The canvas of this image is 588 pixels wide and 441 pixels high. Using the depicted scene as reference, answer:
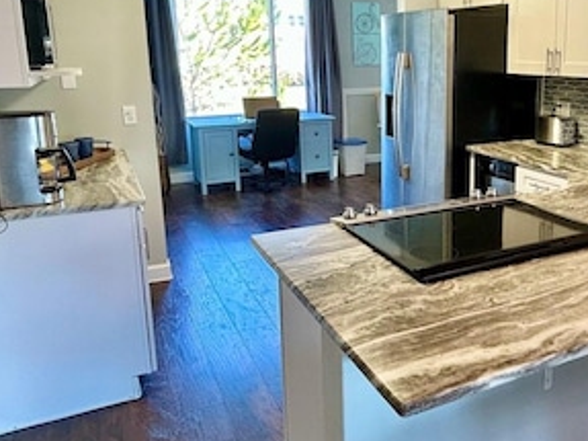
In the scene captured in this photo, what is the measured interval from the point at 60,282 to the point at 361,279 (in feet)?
4.88

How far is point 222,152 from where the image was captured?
630 cm

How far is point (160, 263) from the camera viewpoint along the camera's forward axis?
13.3ft

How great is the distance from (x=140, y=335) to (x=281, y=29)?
16.5 ft

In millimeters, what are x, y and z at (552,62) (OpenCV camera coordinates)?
(1388, -850, 2844)

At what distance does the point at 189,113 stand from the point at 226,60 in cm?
74

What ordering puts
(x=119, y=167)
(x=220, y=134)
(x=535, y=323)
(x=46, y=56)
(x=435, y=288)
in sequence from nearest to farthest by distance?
(x=535, y=323) < (x=435, y=288) < (x=46, y=56) < (x=119, y=167) < (x=220, y=134)

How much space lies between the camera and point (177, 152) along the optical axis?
22.8 feet

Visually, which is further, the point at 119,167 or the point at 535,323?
the point at 119,167

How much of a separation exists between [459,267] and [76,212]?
5.26ft

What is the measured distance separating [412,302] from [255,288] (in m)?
2.52

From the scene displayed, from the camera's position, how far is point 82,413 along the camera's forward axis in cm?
267

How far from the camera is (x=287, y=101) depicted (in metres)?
7.11

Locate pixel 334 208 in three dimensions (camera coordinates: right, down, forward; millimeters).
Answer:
(426, -130, 5525)

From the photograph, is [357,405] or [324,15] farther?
[324,15]

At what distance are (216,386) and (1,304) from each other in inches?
34.9

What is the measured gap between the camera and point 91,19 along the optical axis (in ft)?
11.7

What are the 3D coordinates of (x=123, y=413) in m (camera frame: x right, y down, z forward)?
(-0.64, 0.76, 2.64)

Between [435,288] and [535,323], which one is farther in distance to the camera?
[435,288]

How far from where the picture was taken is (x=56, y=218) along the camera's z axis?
8.08ft

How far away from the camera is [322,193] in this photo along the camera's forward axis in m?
6.11

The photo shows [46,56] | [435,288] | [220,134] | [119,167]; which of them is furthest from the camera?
[220,134]

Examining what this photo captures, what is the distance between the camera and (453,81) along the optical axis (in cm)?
322
